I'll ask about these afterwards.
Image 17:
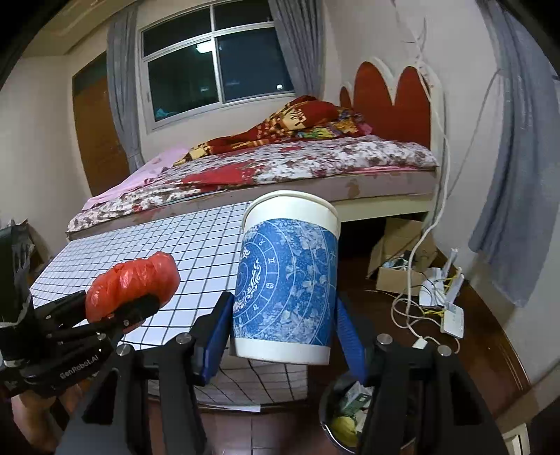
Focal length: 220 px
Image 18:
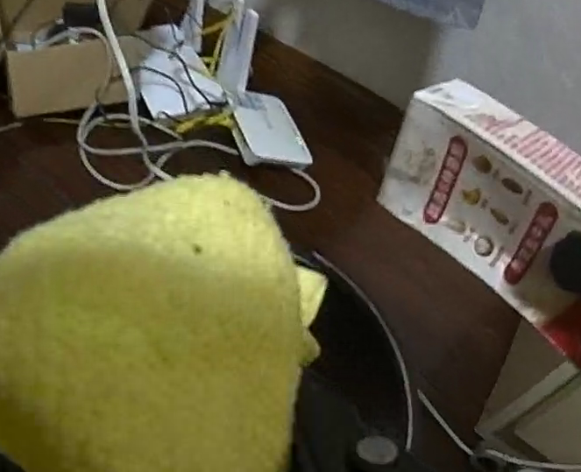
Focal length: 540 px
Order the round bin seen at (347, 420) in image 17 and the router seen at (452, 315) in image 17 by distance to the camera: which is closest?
Closer: the round bin
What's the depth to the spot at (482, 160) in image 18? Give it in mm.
168 mm, roughly.
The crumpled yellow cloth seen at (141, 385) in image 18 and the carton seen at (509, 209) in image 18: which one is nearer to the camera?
The crumpled yellow cloth.
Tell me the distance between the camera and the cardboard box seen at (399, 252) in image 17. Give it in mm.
959 mm or so.
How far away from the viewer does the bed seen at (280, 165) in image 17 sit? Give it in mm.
About 756 mm from the camera.
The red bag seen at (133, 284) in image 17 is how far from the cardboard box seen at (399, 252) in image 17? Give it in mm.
Roughly 1082 mm.
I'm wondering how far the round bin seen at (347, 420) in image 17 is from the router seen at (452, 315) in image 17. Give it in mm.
My estimate is 554 mm.
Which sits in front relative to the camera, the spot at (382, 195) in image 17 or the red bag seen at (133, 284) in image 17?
The red bag seen at (133, 284) in image 17, I think.
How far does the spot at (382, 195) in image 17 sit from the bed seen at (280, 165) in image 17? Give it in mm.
Roughly 425 mm.
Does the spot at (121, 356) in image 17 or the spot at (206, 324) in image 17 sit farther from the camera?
That's the spot at (206, 324) in image 17.
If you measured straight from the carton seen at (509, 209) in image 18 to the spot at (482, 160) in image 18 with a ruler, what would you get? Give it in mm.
It comes to 18 mm.
